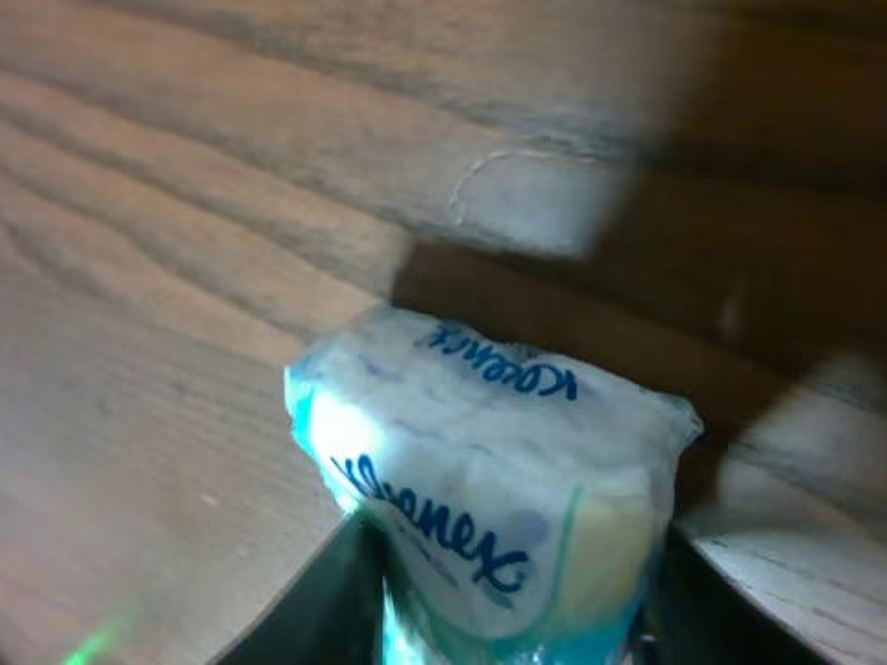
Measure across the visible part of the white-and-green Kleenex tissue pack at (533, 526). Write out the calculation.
Real size: about 4.6 cm
Edge pixels: (317, 461), (655, 563)
Size in the image = sqrt((655 - 317)^2 + (563 - 461)^2) = 353 px
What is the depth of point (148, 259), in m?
0.118
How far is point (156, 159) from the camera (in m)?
0.104
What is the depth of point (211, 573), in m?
0.172
